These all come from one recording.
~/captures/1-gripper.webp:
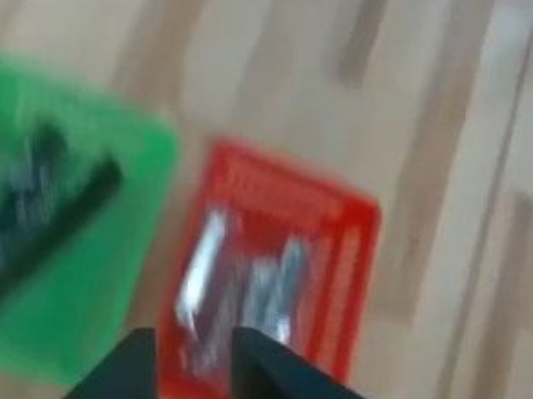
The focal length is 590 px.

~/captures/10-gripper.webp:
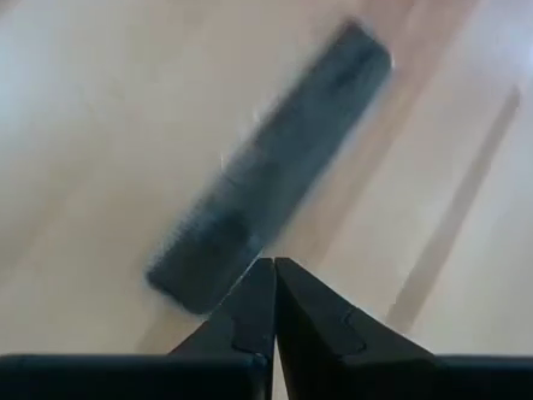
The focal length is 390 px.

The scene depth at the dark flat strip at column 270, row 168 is fourteen centimetres.
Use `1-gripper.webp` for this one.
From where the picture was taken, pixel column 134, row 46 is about forty centimetres away.
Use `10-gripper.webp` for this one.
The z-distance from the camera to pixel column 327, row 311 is seven centimetres.
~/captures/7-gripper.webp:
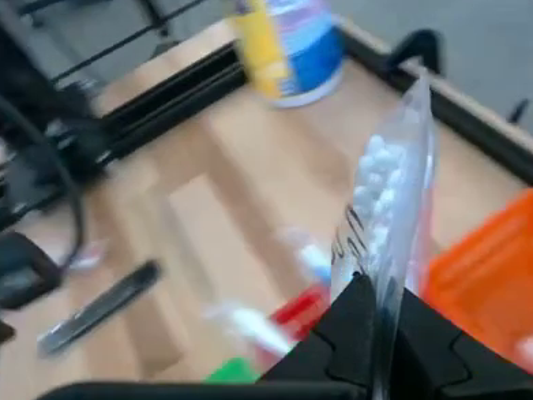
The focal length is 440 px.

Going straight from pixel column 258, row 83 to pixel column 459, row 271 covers thirty-two centimetres.
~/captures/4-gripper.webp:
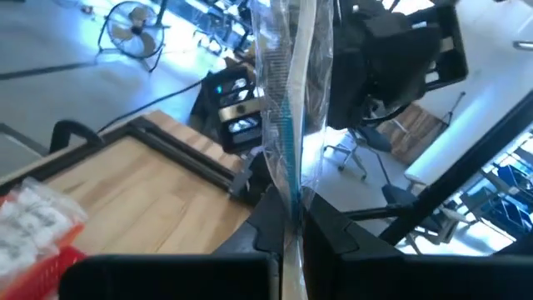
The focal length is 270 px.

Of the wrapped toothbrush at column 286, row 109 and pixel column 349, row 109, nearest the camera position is the wrapped toothbrush at column 286, row 109.
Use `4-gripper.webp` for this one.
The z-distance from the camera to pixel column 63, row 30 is two hundred ninety-three centimetres.
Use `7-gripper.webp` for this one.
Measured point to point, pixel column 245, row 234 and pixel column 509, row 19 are one hundred seventy-five centimetres apart.
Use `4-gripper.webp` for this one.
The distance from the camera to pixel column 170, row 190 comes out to sixty-four centimetres.
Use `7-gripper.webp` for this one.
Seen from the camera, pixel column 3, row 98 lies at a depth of forty-eight centimetres.
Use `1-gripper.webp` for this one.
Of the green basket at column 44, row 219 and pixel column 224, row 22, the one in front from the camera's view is the green basket at column 44, row 219.
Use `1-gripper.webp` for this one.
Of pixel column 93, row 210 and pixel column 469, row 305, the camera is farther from pixel column 469, row 305.
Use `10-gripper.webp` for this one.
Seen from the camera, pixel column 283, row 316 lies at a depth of nine centimetres.
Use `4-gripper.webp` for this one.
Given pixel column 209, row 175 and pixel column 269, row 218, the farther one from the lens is pixel column 209, row 175.
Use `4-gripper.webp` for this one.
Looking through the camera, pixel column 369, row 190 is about three hundred fifty-four centimetres away.
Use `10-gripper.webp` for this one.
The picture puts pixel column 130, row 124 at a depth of twelve centimetres.
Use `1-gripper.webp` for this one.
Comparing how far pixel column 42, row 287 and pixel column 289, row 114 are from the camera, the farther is pixel column 289, row 114.
